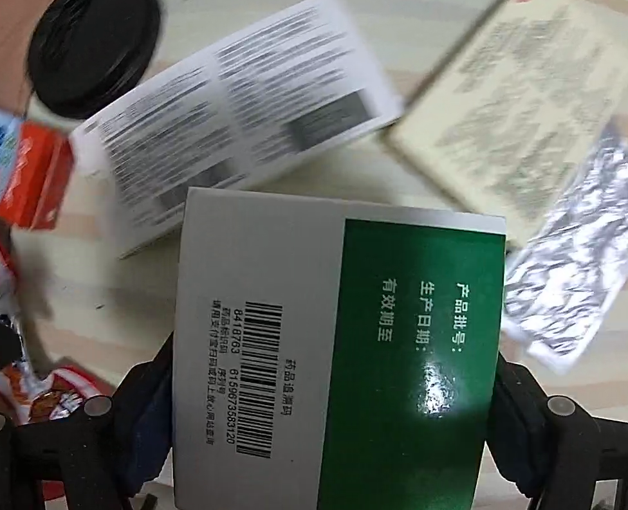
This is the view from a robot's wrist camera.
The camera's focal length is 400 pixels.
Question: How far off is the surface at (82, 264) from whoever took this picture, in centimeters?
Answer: 18.1 centimeters.

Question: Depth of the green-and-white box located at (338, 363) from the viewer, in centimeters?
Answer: 8.3 centimeters.

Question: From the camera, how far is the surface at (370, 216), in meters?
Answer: 0.086 meters.

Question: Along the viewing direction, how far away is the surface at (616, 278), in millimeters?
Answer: 165 millimeters.

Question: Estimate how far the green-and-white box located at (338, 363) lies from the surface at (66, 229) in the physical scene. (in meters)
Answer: 0.172 meters.

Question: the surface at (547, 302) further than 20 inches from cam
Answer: No.

